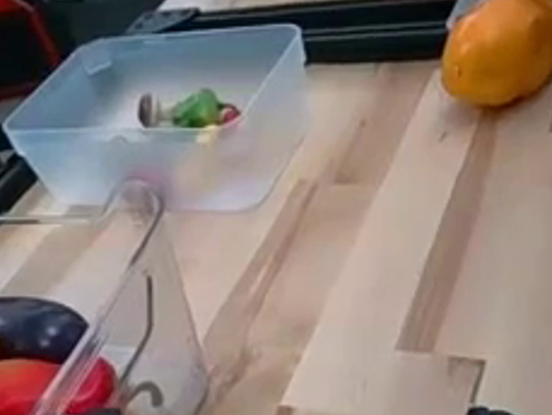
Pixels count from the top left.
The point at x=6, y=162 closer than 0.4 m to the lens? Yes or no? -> No
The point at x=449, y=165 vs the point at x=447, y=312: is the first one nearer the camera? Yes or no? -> No
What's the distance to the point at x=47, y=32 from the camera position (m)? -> It's 2.870 m away.
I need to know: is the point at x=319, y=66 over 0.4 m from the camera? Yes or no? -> Yes
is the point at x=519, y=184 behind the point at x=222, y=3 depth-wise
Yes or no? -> No
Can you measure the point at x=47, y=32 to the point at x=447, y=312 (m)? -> About 2.728 m, straight-line.
